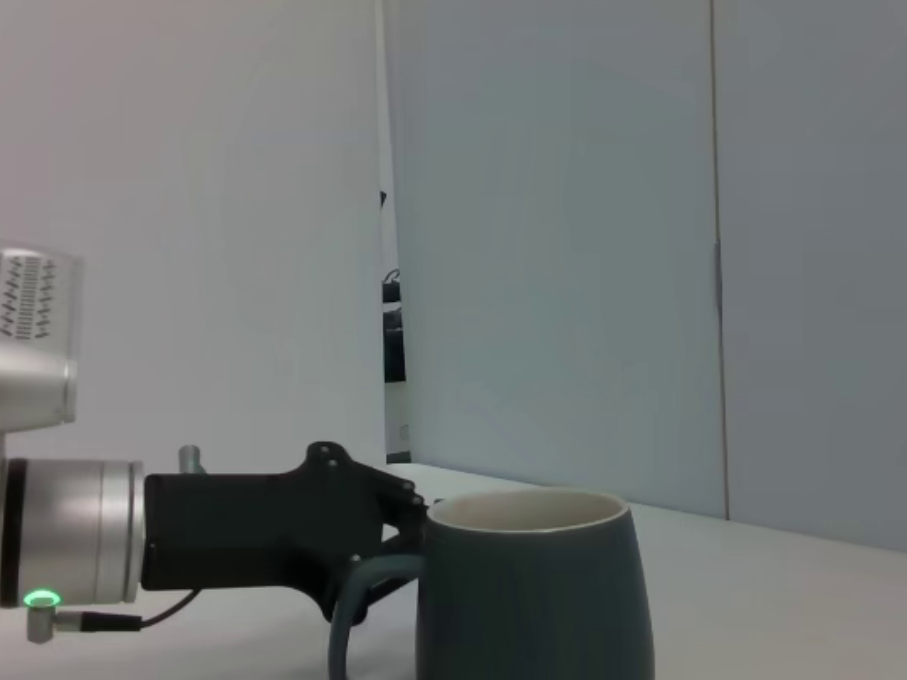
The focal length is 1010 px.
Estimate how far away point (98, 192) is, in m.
0.821
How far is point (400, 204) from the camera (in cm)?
101.5
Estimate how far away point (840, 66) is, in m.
0.636
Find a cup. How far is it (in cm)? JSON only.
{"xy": [531, 625], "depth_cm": 36.1}
